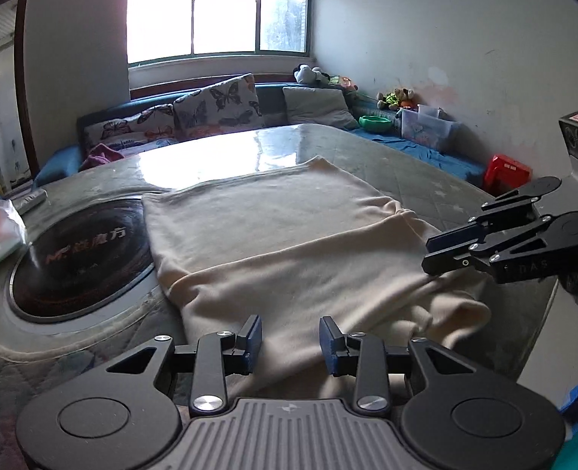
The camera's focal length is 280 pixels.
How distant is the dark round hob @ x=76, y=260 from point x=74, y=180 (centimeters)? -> About 32.4 centimetres
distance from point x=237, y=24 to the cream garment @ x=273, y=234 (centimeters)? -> About 304.0 centimetres
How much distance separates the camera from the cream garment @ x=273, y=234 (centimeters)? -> About 27.8 centimetres
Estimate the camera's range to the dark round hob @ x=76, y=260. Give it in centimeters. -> About 24.7 centimetres
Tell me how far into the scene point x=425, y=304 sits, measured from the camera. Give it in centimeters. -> About 18.7 centimetres
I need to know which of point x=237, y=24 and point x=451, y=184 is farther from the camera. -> Point x=237, y=24
